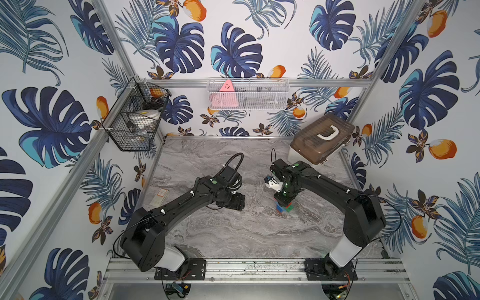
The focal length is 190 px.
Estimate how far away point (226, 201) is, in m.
0.703
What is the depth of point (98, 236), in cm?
71.4
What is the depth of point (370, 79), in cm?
93.6
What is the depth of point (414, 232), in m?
0.725
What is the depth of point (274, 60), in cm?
88.6
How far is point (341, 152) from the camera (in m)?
1.223
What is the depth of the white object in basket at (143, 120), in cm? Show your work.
Actual size ~ 11.9 cm
Opposite edges: (129, 120), (157, 120)
Size in the image = 157 - 129 = 28 px
Depth = focal length * actual size / size in the image = 190 * 11.9 / 28 = 80.8 cm
